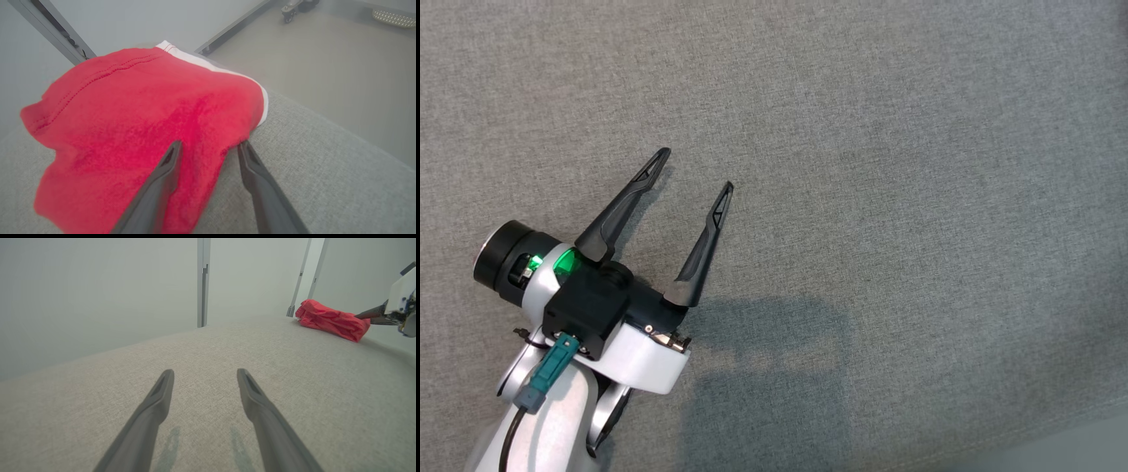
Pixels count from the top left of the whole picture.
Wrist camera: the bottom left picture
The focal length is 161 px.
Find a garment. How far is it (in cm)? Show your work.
Position in the image: (331, 319)
Opposite edges: (297, 309), (365, 332)
Apparent span = √((365 - 297)² + (332 - 309)²) = 72 px
Actual span ≈ 14.9 cm
Distance = focal length · actual span / apparent span = 161 · 14.9 / 72 = 33.3 cm
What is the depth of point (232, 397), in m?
0.16
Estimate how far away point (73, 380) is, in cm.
18.4
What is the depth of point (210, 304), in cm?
74.8
